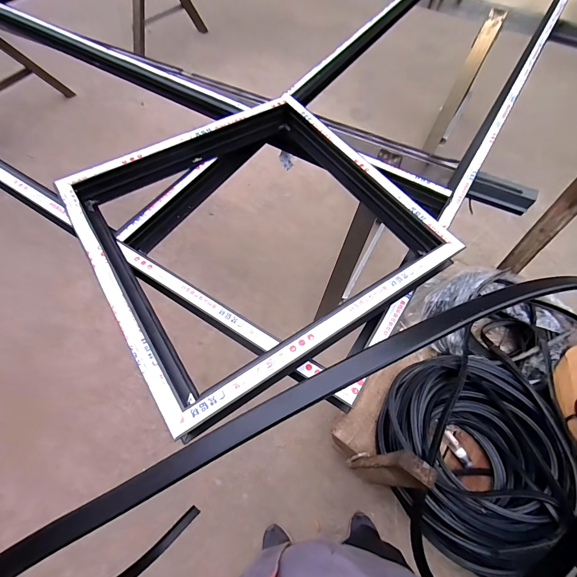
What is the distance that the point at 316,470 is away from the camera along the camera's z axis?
123.1 cm

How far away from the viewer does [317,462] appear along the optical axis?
1.240 metres

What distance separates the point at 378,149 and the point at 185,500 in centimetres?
136.2

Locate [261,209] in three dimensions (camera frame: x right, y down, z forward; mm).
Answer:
(-152, -445, 1871)

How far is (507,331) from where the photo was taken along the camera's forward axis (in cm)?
129.4

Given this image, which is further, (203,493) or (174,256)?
(174,256)

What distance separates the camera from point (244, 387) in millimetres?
568

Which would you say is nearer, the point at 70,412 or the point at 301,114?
the point at 301,114

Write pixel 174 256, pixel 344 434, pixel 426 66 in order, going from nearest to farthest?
pixel 344 434 → pixel 174 256 → pixel 426 66

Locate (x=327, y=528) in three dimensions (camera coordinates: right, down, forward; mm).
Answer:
(136, 840, 1162)

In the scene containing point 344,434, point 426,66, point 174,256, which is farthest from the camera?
point 426,66

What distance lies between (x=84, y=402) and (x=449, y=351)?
1.452 m

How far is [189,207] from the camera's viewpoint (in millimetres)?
924

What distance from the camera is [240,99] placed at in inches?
49.56

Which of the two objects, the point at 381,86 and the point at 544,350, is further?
the point at 381,86

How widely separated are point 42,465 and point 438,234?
1548mm

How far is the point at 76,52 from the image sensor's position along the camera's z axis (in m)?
1.375

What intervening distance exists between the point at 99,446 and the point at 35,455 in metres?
0.221

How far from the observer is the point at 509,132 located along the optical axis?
2.036 meters

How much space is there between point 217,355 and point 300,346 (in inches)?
39.44

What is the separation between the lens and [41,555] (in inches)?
13.89

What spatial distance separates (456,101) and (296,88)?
3.785 ft

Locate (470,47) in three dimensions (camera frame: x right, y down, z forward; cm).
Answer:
(91.4, -120.6, 166.4)
